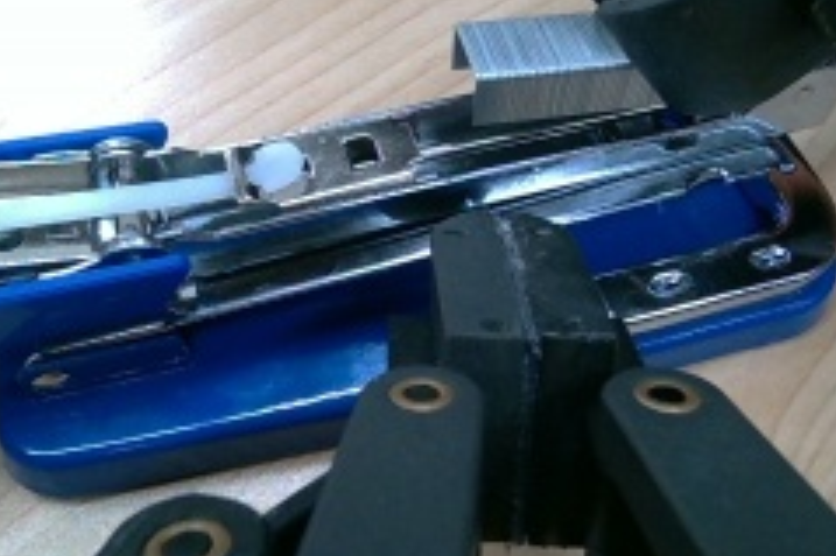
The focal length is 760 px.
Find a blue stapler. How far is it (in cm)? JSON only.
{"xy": [176, 281], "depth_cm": 9.3}
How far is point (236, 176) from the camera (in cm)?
9.9
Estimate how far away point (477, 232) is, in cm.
8.5
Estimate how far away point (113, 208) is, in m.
0.096
